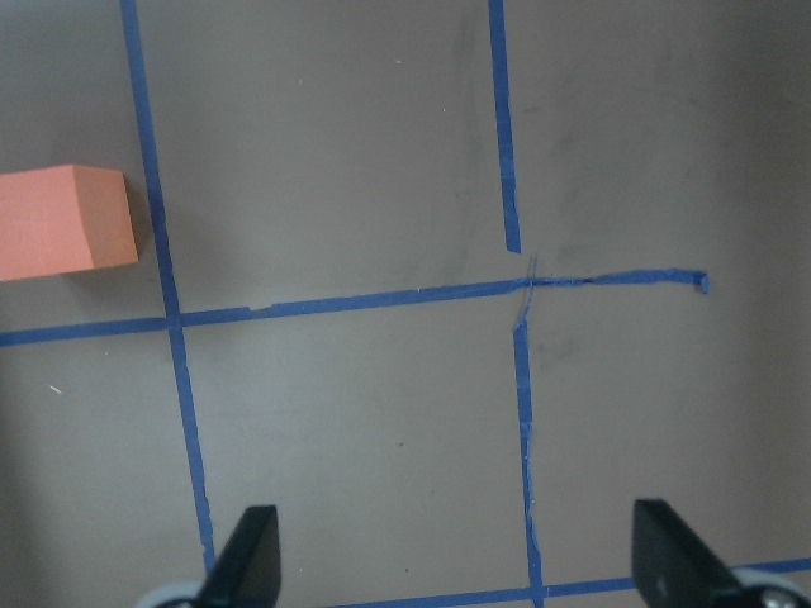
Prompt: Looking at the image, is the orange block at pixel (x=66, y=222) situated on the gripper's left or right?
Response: left

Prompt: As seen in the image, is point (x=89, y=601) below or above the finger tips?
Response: below

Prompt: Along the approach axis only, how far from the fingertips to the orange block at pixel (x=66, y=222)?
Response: 19.5 centimetres

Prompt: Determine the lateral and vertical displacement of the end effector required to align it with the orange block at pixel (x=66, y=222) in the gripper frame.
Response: 21.6 centimetres to the left, then 8.7 centimetres up

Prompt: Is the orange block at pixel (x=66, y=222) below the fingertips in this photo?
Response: no

